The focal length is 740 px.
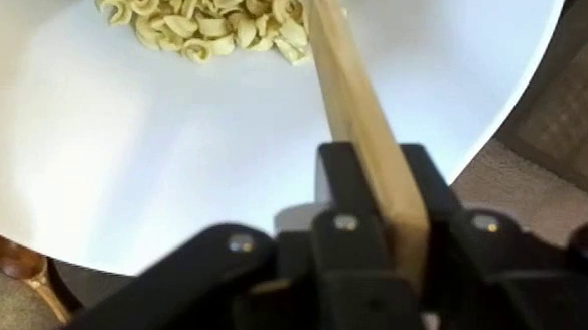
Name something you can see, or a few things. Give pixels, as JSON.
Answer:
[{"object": "pale wooden spoon", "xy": [338, 56]}]

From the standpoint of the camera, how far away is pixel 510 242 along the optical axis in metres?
0.126

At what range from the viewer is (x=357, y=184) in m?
0.149

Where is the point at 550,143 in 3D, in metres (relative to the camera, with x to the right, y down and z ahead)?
(0.493, -0.043, 1.464)

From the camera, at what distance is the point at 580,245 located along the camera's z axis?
4.80 inches

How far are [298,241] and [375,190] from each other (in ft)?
0.086

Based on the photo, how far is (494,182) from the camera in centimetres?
149.4

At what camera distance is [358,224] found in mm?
126

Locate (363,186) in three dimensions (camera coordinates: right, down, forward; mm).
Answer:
(14, 4, 149)

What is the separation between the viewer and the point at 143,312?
0.103 m

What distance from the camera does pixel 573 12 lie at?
1.328 m

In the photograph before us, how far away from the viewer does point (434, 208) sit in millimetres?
139
